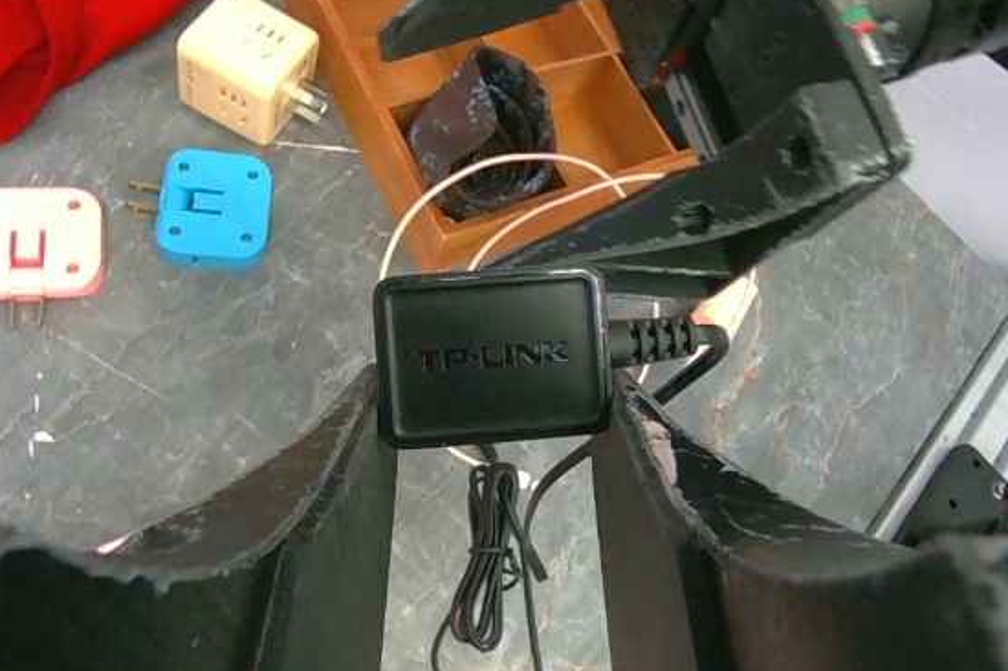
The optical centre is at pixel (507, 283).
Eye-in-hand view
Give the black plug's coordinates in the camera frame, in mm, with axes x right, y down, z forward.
(-2, 10, 114)
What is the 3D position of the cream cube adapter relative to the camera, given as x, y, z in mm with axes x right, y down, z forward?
(-137, -116, 419)
